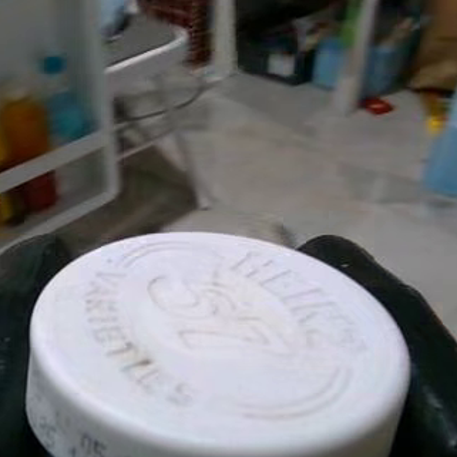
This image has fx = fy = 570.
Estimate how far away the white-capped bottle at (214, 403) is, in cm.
5.7
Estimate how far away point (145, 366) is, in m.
0.057
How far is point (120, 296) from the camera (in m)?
0.064
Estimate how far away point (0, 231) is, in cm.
87.1
